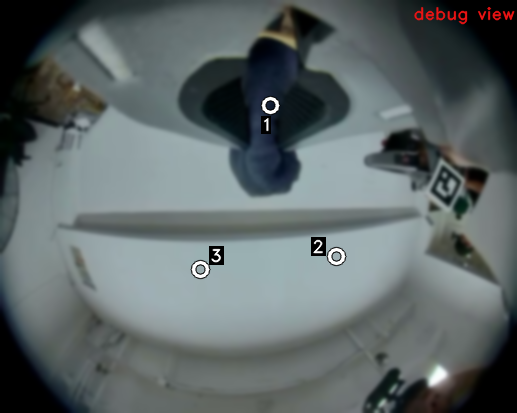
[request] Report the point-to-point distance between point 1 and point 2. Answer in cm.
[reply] Around 104.6 centimetres.
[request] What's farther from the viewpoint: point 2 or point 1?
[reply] It's point 2.
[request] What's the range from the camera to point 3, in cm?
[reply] Somewhere near 68.6 centimetres.
